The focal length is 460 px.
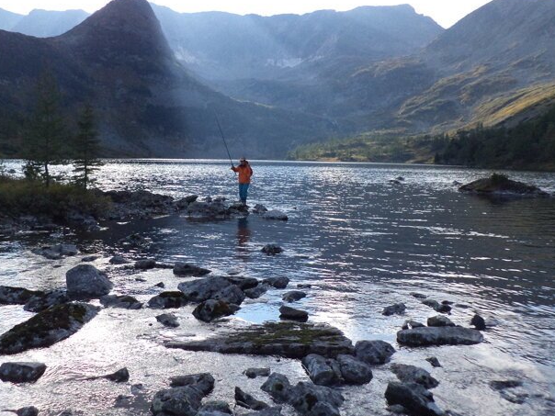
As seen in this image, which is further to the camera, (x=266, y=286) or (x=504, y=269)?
(x=504, y=269)

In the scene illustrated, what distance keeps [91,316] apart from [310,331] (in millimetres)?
6753

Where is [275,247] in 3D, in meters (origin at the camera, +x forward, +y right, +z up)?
(26.57, -0.17, -2.25)

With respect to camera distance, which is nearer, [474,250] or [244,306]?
[244,306]

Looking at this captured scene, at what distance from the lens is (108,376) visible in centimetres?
1035

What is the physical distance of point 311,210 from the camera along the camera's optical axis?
157ft

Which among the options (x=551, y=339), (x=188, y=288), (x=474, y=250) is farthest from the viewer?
(x=474, y=250)

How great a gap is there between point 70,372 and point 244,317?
5.90 meters

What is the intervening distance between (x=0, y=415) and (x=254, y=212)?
122 feet

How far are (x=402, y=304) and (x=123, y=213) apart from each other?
3024 centimetres

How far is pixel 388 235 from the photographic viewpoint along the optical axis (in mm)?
33163

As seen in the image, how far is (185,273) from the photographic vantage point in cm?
2036

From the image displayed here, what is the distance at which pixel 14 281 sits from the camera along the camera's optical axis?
17.8 m

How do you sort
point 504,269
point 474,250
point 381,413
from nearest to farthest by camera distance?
point 381,413 → point 504,269 → point 474,250

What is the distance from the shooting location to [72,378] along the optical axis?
1015 centimetres

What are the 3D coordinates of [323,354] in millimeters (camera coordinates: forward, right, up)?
(11974, 1151, -3713)

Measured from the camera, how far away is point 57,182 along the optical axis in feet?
139

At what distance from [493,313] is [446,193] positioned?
59270 millimetres

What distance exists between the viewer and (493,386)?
10844 millimetres

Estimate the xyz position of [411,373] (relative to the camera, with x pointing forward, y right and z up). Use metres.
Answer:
(11.00, 3.03, -3.78)

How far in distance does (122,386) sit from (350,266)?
1470 centimetres

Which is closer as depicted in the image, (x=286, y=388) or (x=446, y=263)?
(x=286, y=388)

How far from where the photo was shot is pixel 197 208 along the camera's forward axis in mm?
43954
